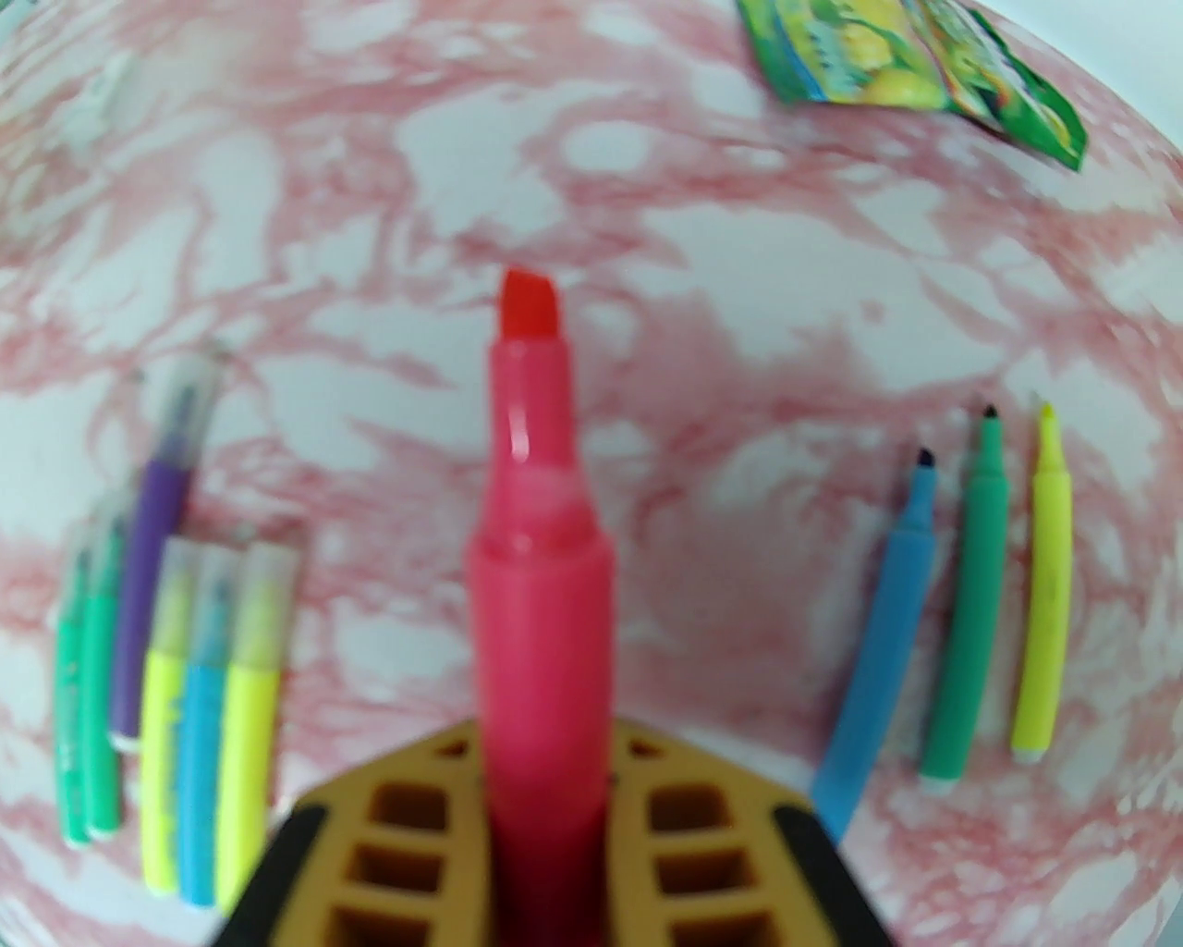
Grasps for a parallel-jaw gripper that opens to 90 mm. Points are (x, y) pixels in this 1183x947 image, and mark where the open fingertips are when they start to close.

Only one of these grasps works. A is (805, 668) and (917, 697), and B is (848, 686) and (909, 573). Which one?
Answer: A

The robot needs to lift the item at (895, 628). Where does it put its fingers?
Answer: [[827, 616], [928, 641]]

